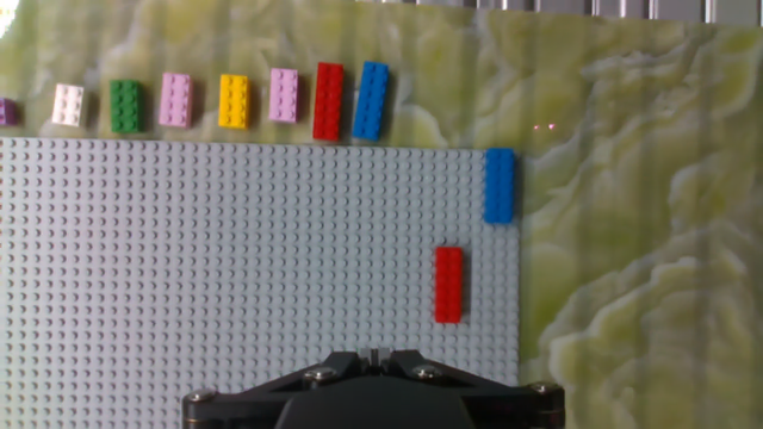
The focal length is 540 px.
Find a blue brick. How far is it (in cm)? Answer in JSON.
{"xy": [500, 185], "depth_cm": 34.1}
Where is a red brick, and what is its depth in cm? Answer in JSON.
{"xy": [448, 284], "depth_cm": 34.0}
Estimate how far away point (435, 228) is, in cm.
34.8
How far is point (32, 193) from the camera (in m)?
0.335
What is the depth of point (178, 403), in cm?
33.8
